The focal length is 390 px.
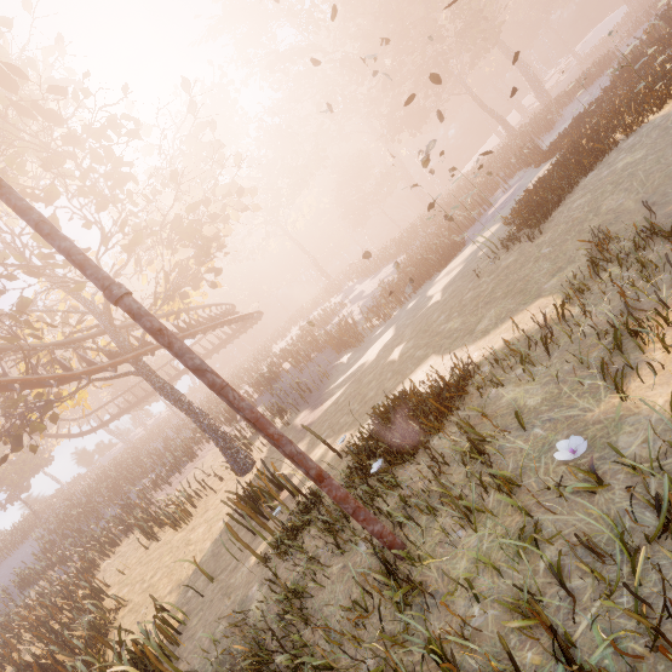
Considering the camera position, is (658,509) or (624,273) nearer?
(658,509)

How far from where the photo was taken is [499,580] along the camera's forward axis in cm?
278

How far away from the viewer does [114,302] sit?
368 centimetres

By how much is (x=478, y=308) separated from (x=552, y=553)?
6.78m

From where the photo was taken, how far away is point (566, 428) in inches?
141

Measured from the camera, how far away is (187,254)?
16290 millimetres

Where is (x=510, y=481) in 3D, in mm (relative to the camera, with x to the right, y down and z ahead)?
(1634, 1368, 3519)

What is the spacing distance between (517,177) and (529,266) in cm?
1896

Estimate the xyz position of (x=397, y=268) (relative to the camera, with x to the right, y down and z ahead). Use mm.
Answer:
(2254, -2424, 14157)

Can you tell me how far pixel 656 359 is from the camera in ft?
11.6

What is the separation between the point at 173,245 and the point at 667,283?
15476 millimetres

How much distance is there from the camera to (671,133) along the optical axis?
757 centimetres

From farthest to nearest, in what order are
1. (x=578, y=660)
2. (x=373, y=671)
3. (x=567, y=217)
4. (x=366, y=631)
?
(x=567, y=217) → (x=366, y=631) → (x=373, y=671) → (x=578, y=660)

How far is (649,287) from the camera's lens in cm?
465

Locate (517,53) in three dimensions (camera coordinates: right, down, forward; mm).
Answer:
(4345, -6705, 9456)

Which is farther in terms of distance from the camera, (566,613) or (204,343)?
(204,343)

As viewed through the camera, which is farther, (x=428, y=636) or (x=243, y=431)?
(x=243, y=431)

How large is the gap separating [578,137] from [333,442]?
45.4ft

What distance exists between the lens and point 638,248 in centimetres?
528

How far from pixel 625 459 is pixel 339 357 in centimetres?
1832

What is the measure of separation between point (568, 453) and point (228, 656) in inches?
233

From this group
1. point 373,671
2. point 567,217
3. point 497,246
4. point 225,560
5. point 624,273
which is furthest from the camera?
point 497,246

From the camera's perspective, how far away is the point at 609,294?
5138 millimetres
